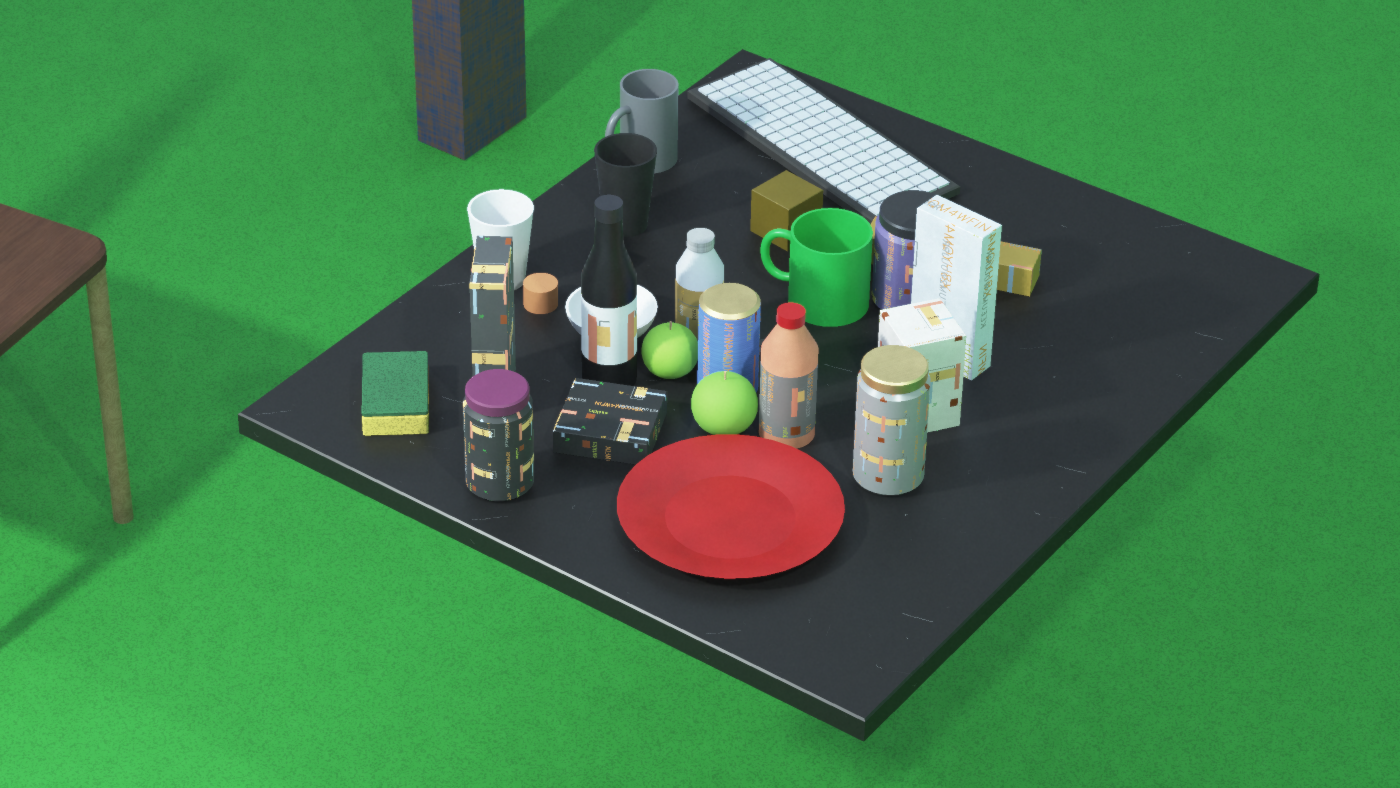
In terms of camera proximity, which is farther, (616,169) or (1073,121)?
(1073,121)

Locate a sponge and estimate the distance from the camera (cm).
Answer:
[395,393], 364.6 cm

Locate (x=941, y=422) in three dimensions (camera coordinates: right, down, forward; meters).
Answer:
(0.259, 0.031, 3.654)

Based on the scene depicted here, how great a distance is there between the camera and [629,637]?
4573 mm

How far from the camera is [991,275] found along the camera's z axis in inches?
144.34

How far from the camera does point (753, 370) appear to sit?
367.3 centimetres

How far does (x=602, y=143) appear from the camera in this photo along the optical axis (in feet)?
12.846

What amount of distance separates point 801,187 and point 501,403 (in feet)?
1.973

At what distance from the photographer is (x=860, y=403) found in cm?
351.7

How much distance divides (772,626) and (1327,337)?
6.459 feet

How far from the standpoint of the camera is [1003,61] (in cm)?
575.4

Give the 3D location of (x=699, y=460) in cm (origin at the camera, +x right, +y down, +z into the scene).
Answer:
(-0.1, 7.0, 359.4)

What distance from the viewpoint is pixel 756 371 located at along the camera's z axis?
368.1 centimetres

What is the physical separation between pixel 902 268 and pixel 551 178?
1753 mm

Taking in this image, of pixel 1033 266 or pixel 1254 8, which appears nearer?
pixel 1033 266

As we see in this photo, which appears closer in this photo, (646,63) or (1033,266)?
(1033,266)

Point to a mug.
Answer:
(650, 112)

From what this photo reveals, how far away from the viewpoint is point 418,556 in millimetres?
4702

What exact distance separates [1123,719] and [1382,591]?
463 millimetres
